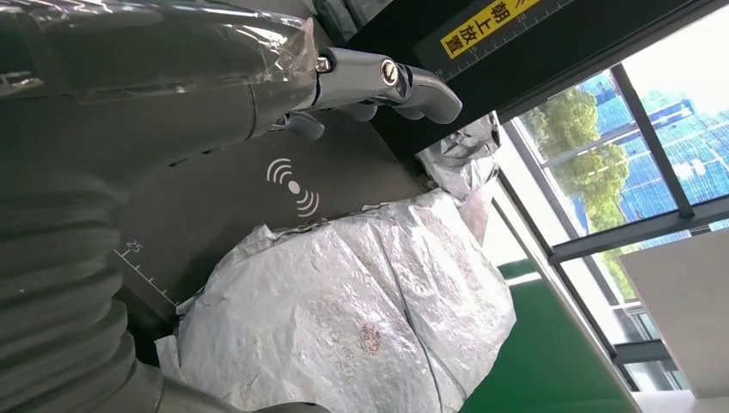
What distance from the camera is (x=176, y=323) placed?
208 mm
